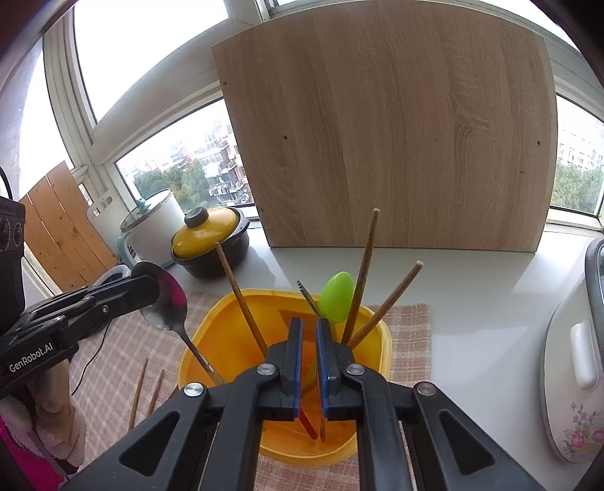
1. What's the distance from my viewpoint to point (347, 81)?
24.1 centimeters
2. Point (109, 304) is it farther from camera than point (327, 145)?
No
3. I want to know how far point (195, 387) is from point (421, 259).
37.6 centimeters
